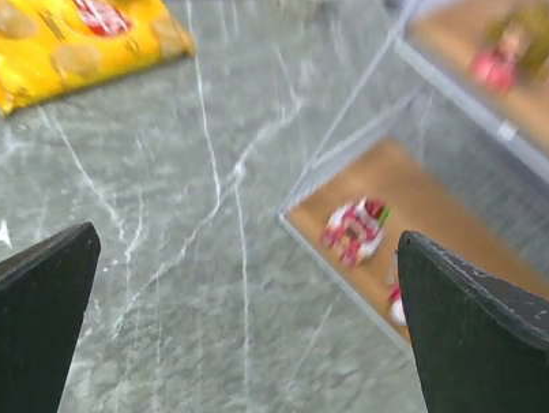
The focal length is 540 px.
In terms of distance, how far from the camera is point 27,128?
510mm

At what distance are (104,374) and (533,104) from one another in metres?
0.37

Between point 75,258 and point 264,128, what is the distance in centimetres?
48.7

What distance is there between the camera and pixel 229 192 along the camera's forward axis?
545 millimetres

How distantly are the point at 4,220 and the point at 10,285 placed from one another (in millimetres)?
400

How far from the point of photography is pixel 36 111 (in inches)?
20.57

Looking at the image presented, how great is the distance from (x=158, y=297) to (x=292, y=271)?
130mm

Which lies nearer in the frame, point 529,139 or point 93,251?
point 93,251

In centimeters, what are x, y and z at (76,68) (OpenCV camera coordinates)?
(-20.1, -14.0, 53.2)

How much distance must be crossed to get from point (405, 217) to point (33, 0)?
1.545ft

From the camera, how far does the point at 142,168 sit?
0.53m

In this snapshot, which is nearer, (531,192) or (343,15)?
(531,192)

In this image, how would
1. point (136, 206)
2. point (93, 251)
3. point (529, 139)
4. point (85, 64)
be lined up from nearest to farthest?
point (93, 251) → point (529, 139) → point (136, 206) → point (85, 64)

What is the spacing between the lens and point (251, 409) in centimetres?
44.1

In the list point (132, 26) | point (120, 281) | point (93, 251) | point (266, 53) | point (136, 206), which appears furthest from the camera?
point (266, 53)

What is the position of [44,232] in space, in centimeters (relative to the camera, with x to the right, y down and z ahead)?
(-20.0, 2.2, 46.2)

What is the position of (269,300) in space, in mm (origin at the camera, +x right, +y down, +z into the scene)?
(-5, 86, 496)

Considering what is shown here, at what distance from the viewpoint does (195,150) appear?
1.837 ft

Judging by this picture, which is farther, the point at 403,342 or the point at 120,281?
the point at 403,342

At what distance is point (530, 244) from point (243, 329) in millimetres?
376

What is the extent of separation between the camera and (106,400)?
1.345 ft

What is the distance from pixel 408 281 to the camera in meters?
0.14

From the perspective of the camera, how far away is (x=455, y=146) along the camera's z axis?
2.277ft
